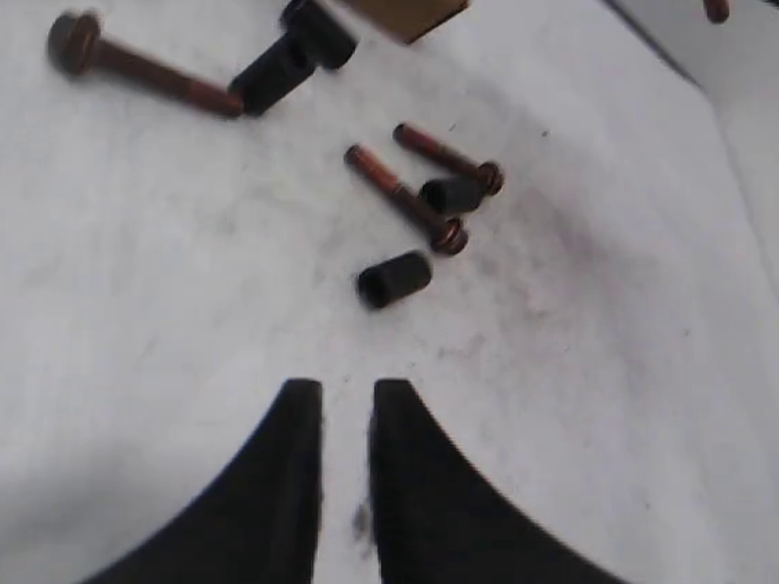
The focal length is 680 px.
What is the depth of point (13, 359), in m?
0.181
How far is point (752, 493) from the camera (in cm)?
51.0
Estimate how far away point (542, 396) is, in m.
0.357
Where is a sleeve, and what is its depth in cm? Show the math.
Location: (395, 279)
Opposite edges: (385, 262), (403, 297)
Size in the image = √((403 - 385)² + (297 - 262)²) = 39 px
True size ≈ 1.7 cm
Distance from the camera = focal length × true size / size in the image = 680 × 1.7 / 39 = 29.6 cm
